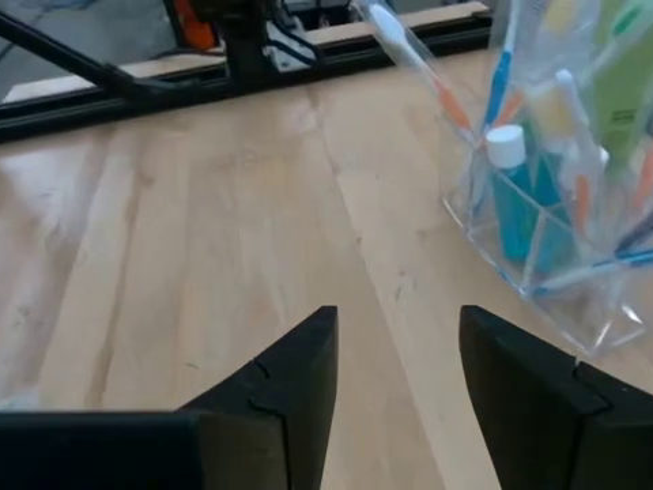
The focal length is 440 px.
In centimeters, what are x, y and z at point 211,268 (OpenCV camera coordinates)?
(-9.0, 1.9, 35.5)

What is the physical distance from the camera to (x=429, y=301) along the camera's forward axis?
0.30 meters

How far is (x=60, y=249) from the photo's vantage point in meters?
0.40

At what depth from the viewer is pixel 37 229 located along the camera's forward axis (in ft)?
1.38

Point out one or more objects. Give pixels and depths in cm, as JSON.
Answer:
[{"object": "holder", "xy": [558, 232], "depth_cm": 24.8}]

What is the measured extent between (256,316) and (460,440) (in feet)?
0.51

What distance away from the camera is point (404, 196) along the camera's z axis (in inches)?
15.21

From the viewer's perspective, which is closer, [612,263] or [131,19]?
[612,263]

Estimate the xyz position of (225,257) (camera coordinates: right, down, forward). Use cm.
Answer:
(-8.1, 1.0, 36.1)

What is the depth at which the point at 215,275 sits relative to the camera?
0.35 m

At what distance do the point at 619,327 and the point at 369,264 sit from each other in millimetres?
172

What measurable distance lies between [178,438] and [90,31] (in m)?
3.80

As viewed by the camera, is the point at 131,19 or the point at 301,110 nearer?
the point at 301,110

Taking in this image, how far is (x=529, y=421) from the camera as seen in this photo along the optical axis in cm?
7.0

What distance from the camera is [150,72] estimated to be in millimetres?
624

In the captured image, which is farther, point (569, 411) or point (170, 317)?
point (170, 317)

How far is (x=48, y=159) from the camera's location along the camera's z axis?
51.3cm

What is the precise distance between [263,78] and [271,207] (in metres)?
0.24
